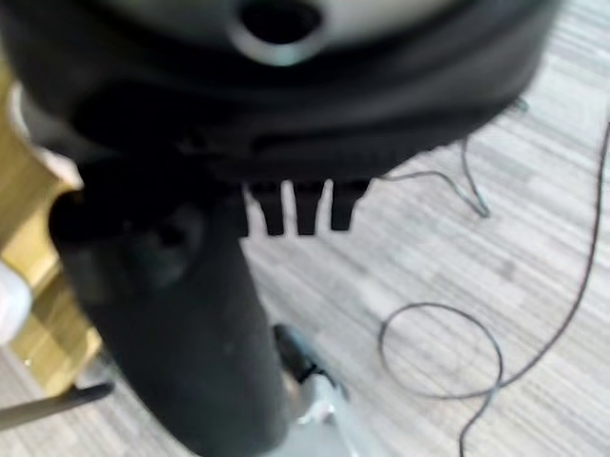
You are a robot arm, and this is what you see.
At what distance from the camera does pixel x=241, y=181 appear? Round it. 7 centimeters
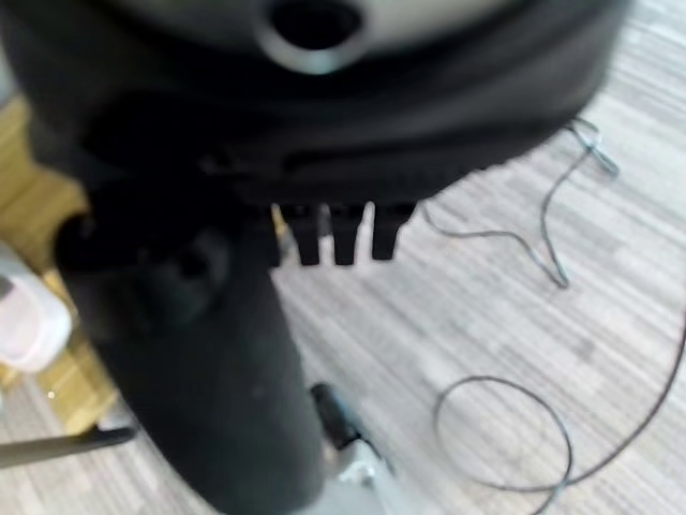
At what distance from the camera does pixel x=187, y=388 appear? Round it. 7 centimeters
